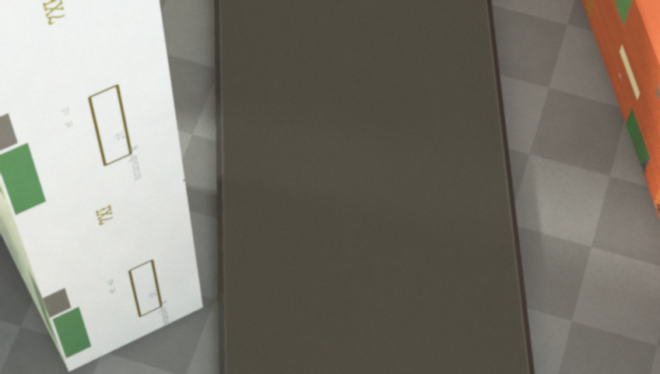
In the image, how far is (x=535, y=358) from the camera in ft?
1.271

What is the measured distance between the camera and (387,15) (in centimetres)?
42.6

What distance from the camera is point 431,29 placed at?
1.391 ft

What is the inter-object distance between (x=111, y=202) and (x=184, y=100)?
0.099 metres

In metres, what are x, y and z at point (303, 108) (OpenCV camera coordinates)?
(-0.007, -0.021, 0.411)

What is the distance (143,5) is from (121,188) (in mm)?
59

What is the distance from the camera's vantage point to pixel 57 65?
277 millimetres

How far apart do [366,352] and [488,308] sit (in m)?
0.033

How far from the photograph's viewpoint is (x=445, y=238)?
1.292 feet

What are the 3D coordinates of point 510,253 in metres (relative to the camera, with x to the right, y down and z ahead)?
(0.045, 0.017, 0.392)

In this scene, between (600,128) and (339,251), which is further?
(600,128)

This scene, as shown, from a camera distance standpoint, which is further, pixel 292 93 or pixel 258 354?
pixel 292 93

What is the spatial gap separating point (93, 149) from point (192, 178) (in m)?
0.106

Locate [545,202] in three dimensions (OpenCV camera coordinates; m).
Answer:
(0.056, 0.004, 0.408)

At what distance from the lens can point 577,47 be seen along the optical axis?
1.416ft

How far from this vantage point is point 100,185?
12.51 inches

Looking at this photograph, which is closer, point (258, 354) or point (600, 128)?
point (258, 354)

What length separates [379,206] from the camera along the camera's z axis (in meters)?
0.398

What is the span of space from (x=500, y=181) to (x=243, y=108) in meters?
0.070

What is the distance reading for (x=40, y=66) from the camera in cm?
27.4

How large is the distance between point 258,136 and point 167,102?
4.06 inches
